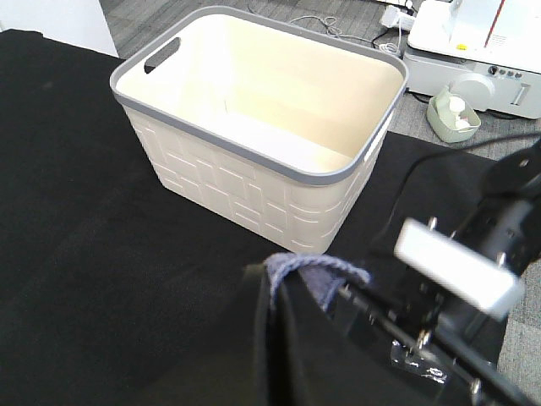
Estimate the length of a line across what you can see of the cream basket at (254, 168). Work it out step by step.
True size ≈ 31.5 cm
Opposite edges: (207, 208), (282, 22)
Size in the image = √((282 − 207)² + (208 − 22)²) = 201 px
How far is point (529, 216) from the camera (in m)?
0.351
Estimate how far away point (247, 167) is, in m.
0.519
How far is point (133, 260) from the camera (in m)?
0.621
